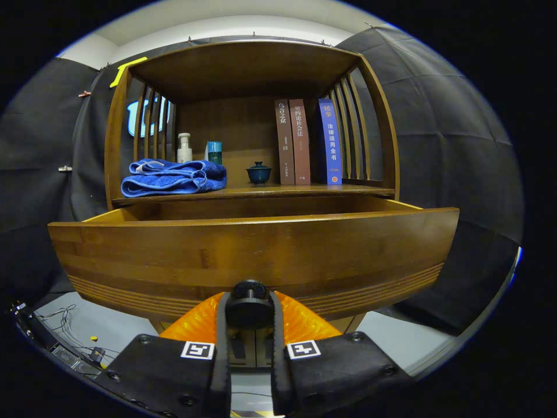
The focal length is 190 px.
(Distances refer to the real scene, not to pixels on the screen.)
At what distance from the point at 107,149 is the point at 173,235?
0.284m

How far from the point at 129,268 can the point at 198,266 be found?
0.261 feet

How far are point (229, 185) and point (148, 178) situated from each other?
251mm

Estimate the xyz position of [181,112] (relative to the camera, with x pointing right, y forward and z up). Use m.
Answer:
(-0.332, 0.540, 0.408)

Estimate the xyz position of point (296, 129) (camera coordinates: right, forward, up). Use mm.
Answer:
(53, 448, 234)

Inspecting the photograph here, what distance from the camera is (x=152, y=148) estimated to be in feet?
1.362

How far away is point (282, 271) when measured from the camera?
156mm

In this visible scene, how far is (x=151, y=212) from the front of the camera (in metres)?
0.346

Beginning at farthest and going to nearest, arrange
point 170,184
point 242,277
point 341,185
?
point 341,185 > point 170,184 > point 242,277

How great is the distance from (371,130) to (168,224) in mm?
1063

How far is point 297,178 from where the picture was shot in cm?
47.6

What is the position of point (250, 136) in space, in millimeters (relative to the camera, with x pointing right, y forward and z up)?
(-85, 590, 281)

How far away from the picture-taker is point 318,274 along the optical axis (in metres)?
0.162

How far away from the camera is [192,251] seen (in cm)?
14.3

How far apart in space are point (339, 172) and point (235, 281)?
15.80 inches

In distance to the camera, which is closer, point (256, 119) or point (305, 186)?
point (305, 186)

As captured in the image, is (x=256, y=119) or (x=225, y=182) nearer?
(x=225, y=182)

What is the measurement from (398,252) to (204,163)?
32.1 centimetres

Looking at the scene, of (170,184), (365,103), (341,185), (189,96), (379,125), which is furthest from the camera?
(365,103)

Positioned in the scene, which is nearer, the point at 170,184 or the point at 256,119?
the point at 170,184

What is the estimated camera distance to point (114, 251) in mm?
131

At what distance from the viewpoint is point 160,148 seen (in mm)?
463

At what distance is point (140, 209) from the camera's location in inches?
12.31
